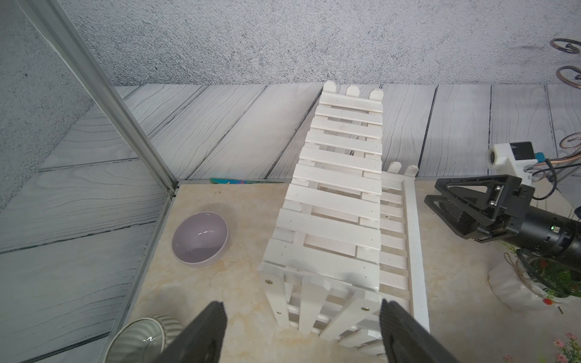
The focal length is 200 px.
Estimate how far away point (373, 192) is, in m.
0.205
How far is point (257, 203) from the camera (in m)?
0.541
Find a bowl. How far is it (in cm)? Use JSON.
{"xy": [200, 236], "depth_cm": 46.5}
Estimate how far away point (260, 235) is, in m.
0.489
